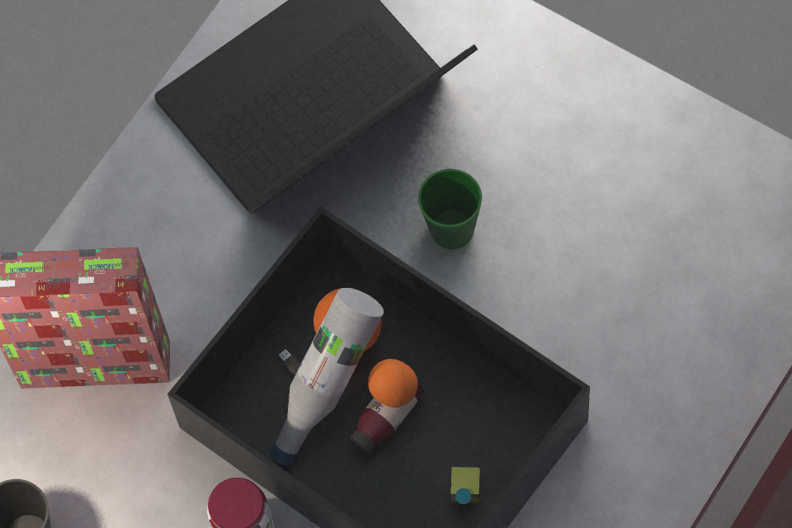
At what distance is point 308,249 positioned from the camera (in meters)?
3.287

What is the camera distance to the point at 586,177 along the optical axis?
11.097 feet

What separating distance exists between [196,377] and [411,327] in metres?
0.285

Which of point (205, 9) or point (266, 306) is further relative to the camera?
point (205, 9)

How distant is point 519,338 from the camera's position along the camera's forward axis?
129.97 inches

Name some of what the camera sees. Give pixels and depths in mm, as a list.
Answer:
- laptop (297, 91): 3436 mm
- box (81, 319): 3104 mm

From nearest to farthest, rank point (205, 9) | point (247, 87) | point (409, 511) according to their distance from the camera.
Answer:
1. point (409, 511)
2. point (247, 87)
3. point (205, 9)

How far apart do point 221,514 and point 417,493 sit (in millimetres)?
254

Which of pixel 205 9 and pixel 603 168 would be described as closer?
pixel 603 168

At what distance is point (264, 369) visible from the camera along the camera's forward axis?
329.9 cm

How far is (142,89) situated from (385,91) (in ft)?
3.581

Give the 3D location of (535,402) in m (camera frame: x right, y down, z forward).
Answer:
(0.171, 0.169, 3.264)

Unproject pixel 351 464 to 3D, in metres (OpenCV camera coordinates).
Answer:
(-0.054, 0.243, 3.245)

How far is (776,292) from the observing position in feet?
10.855

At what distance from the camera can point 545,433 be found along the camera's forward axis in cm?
324.8

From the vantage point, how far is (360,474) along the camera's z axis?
3.239m

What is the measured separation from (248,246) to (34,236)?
1.056 meters

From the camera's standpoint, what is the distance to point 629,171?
3.383 metres
